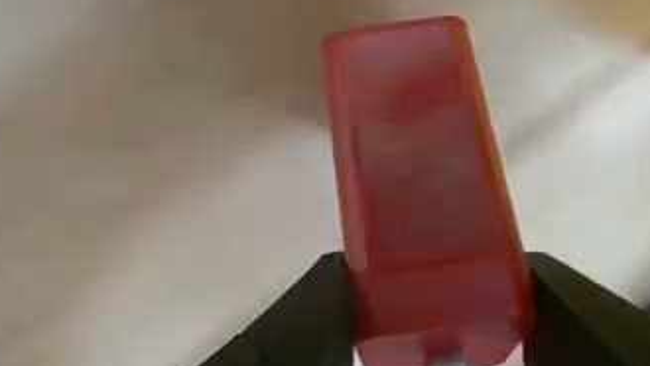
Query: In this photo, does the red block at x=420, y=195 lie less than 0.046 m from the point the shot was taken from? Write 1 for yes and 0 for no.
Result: 0
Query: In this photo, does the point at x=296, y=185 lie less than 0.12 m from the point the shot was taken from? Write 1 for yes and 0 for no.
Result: 0
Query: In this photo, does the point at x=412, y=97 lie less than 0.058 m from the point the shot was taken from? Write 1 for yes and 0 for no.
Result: 0
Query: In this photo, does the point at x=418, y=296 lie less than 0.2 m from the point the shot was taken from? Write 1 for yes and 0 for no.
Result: 1
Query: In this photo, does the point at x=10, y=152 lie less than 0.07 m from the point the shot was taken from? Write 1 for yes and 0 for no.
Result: 0
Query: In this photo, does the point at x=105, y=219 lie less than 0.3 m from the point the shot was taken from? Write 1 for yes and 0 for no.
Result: 1
